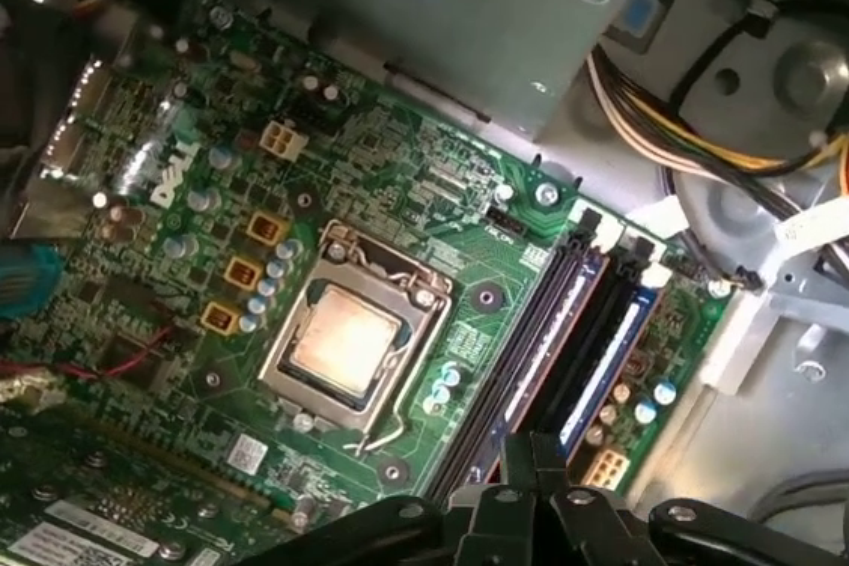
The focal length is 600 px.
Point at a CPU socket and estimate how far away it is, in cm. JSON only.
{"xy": [366, 319], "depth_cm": 21.3}
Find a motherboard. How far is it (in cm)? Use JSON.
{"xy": [322, 294], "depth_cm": 21.3}
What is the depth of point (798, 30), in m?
0.222
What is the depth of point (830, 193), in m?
0.218
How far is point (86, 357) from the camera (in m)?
0.219
